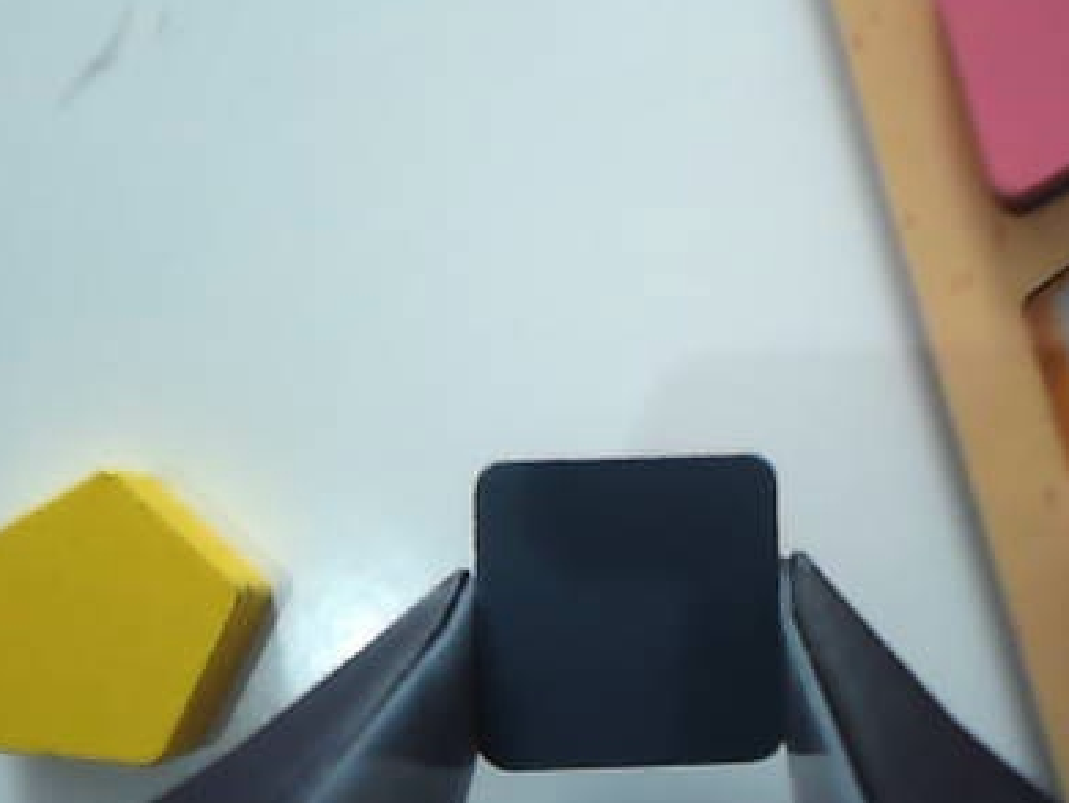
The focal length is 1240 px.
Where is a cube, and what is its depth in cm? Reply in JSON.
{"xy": [629, 609], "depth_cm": 12.8}
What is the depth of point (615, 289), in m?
0.162
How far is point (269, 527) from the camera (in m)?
0.162
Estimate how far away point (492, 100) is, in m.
0.165
